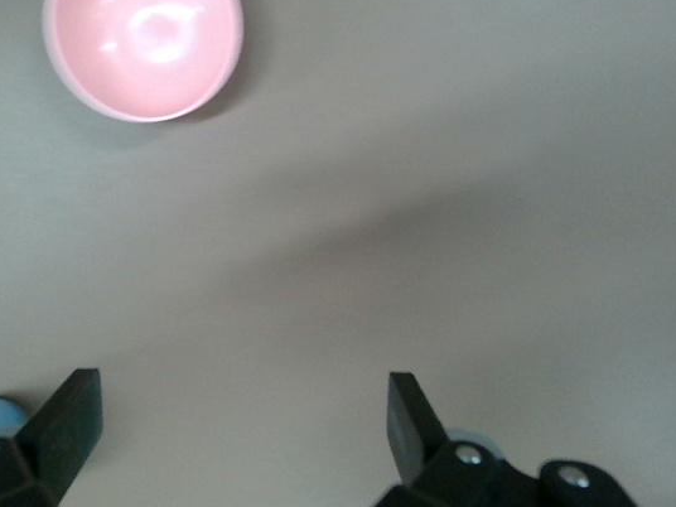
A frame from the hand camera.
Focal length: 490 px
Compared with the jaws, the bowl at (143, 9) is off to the left.
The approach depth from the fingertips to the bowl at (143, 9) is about 9.6 in.
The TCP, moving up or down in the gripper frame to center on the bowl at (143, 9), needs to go 7.4 in up.
